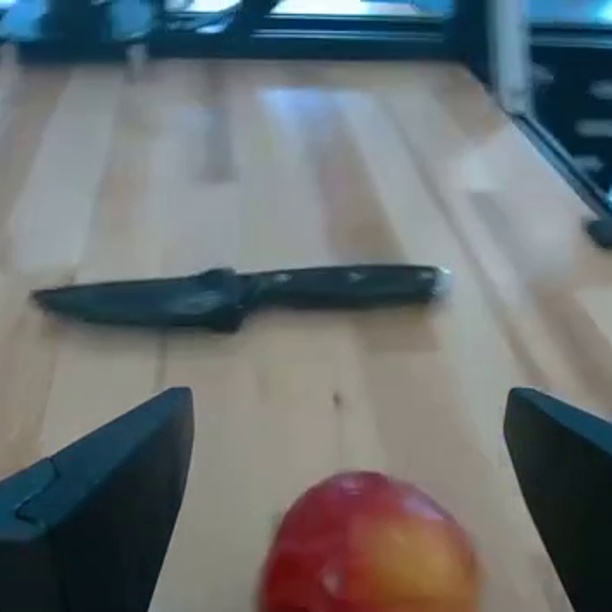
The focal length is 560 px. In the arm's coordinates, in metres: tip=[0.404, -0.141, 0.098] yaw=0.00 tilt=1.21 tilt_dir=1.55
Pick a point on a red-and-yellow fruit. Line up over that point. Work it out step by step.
Red-and-yellow fruit: pixel (374, 550)
Where the gripper would land: (340, 535)
Gap right in the image ≈ 0.008 m
Gap up in the image ≈ -0.004 m
Image right, in the arm's axes = (cos(yaw), sin(yaw)) = (cos(0.00), sin(0.00)) = (1.000, 0.000)
Image up, in the arm's axes = (-sin(yaw), cos(yaw)) = (0.000, 1.000)
Move = gap right · image right + gap up · image up = 0.008 · (1.000, 0.000) + (-0.004) · (0.000, 1.000) = (0.008, -0.004) m
Target = tip + move = (0.404, -0.141) + (0.008, -0.004) = (0.412, -0.145) m
Length of the move = √(0.008² + (-0.004)²) = 0.009 m
Lined up to begin with (within 0.02 m)? 0.009 < 0.02, so yes
